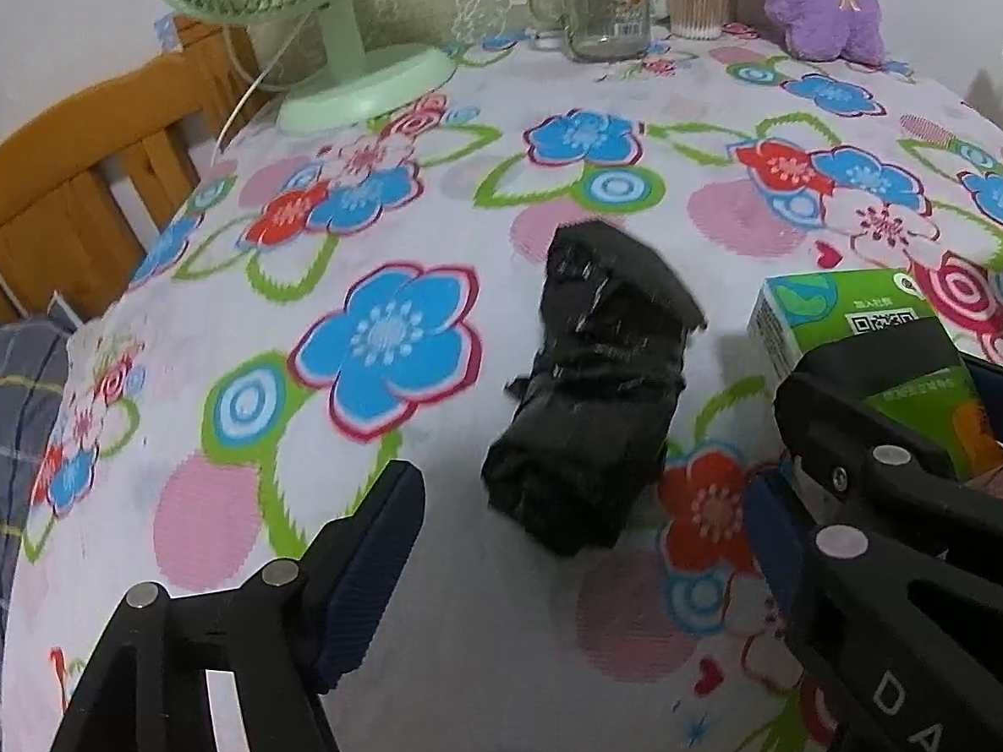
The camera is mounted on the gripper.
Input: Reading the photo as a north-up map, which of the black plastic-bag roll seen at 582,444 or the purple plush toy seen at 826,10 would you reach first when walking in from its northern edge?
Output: The purple plush toy.
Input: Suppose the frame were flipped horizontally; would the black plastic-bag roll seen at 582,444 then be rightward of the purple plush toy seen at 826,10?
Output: Yes.
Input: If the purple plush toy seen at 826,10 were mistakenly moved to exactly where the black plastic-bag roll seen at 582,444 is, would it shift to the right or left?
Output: Left.
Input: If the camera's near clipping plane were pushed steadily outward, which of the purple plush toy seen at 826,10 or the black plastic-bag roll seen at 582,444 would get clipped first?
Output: The black plastic-bag roll.
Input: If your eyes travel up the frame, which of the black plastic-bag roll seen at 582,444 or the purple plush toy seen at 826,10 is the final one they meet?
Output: The purple plush toy.
